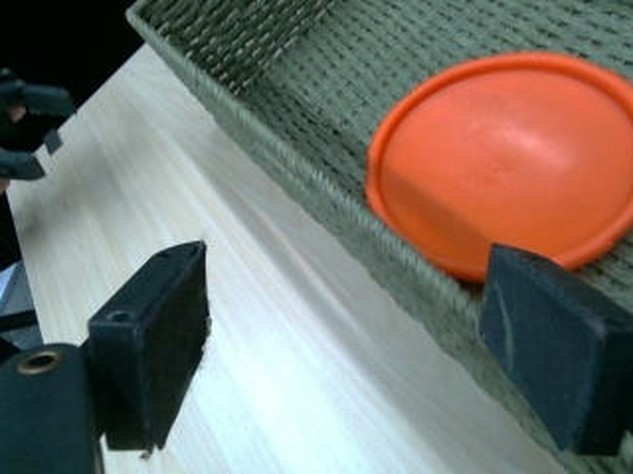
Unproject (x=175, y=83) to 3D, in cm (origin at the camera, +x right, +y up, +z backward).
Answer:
(-15.6, 16.9, -46.7)

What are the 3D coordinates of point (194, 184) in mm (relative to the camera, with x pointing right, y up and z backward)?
(-108, 47, -378)

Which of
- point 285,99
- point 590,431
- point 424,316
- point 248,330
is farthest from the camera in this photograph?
point 285,99

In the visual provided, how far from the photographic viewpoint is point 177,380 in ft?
0.260

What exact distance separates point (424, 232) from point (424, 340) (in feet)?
0.200

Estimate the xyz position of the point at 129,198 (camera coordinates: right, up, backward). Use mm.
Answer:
(-182, 38, -412)

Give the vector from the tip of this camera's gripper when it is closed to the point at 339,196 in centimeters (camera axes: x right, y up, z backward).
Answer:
(0.3, 2.1, -4.0)

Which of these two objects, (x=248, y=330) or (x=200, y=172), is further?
(x=200, y=172)

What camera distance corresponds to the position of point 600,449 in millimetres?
70

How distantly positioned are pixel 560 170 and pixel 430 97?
0.304ft

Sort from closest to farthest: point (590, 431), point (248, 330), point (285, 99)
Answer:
point (590, 431)
point (248, 330)
point (285, 99)

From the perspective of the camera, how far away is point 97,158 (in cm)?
47.1

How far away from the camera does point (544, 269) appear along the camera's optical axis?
0.279 ft

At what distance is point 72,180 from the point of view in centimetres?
47.4

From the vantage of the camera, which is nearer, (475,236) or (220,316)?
(475,236)

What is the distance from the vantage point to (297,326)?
0.274 m

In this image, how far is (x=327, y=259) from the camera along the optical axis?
0.286m

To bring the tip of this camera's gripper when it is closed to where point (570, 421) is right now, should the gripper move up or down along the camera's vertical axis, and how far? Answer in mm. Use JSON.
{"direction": "down", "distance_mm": 24}

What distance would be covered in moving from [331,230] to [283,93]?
16.0 cm

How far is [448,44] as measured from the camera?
0.320 metres

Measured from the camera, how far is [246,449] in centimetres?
25.4

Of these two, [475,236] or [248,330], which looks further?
[248,330]

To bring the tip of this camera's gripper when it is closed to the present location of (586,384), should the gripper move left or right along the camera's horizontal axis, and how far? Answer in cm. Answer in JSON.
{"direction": "right", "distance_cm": 3.7}

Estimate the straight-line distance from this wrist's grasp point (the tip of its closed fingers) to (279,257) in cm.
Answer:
19.3

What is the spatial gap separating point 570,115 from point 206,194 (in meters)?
0.268

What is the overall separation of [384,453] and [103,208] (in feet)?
1.146

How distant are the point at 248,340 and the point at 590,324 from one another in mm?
241
